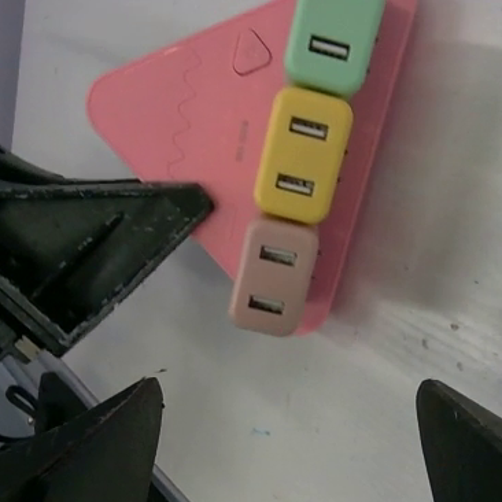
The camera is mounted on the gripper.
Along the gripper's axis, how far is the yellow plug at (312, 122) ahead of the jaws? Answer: Around 3.0 in.
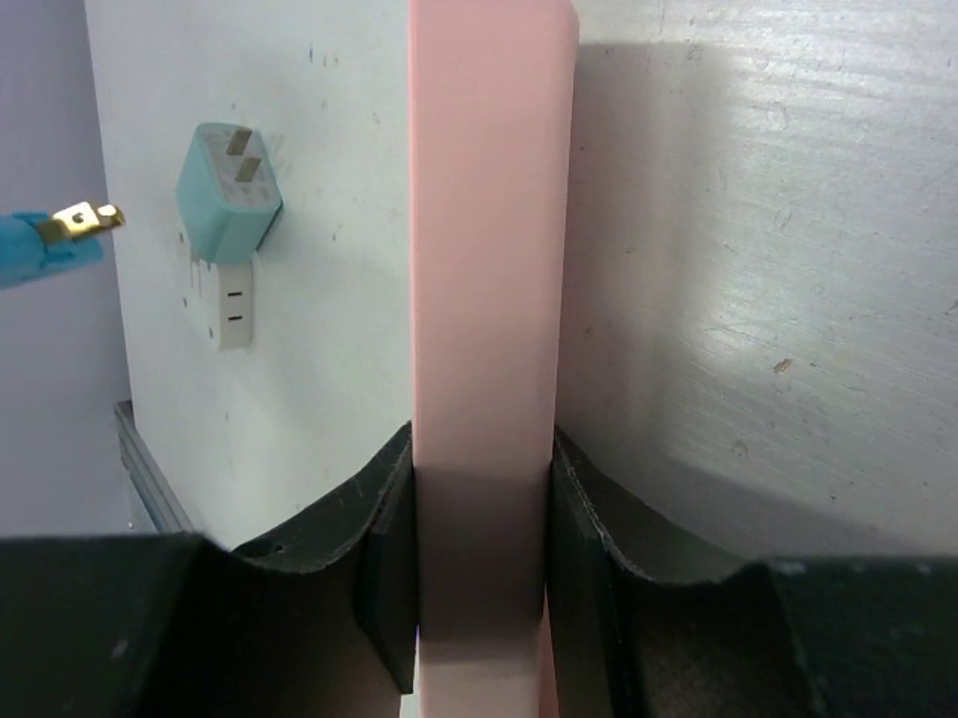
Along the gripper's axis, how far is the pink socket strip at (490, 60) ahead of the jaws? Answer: Around 0.6 in.
